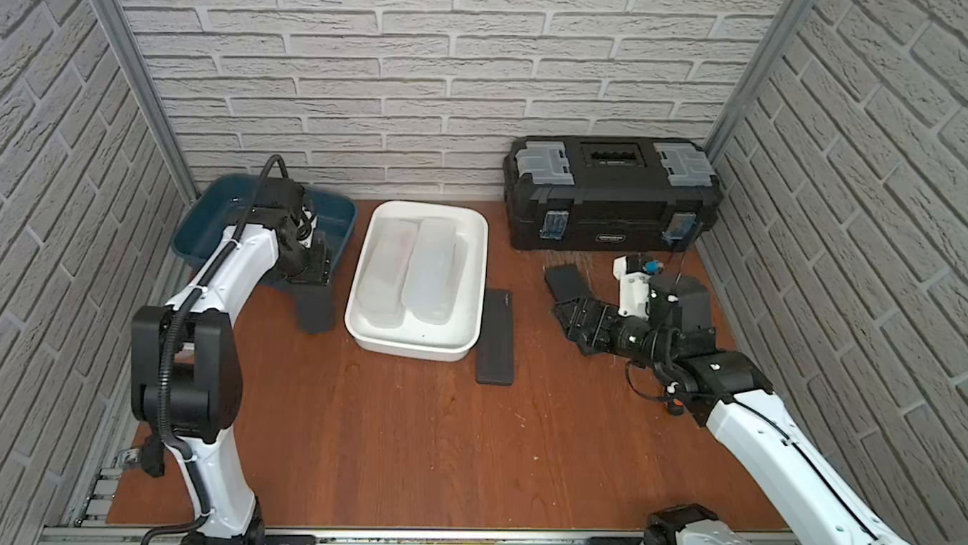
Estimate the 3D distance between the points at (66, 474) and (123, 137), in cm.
59.8
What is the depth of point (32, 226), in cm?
74.2
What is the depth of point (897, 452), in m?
0.724
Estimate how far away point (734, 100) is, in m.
1.047
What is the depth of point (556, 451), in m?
0.868
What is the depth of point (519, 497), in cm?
82.2
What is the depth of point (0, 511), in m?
0.696
